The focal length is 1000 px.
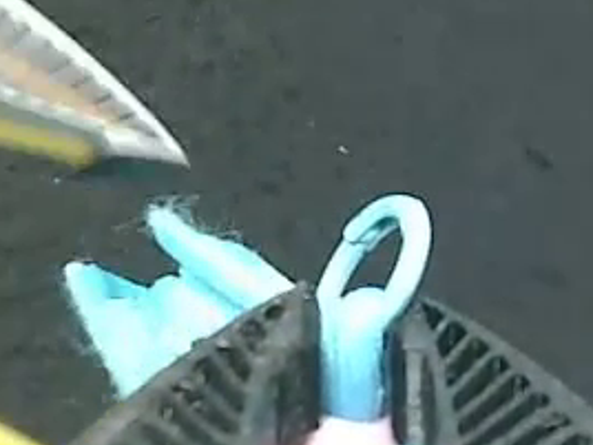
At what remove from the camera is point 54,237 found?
0.336 m

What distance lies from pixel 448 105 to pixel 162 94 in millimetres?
119

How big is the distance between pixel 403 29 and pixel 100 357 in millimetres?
190

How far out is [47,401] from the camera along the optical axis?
31.3cm

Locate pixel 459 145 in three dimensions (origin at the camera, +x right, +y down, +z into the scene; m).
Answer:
(0.066, -0.031, 0.404)

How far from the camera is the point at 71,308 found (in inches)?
12.88

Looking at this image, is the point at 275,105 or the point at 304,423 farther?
the point at 275,105

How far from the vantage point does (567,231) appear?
0.403 metres

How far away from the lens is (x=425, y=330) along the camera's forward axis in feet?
0.416

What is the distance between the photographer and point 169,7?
0.389 metres

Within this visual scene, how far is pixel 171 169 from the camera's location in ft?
1.178

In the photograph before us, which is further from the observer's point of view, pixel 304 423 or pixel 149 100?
pixel 149 100

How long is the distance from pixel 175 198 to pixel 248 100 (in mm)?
52

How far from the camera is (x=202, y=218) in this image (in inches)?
13.96

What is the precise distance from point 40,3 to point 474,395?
0.977 ft

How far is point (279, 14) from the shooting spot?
405 mm

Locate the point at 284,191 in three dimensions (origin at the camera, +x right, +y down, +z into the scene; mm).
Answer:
(-4, -11, 370)

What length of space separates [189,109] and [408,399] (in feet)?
0.856

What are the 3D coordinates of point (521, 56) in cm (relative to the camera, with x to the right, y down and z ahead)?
(10.1, -7.5, 43.9)
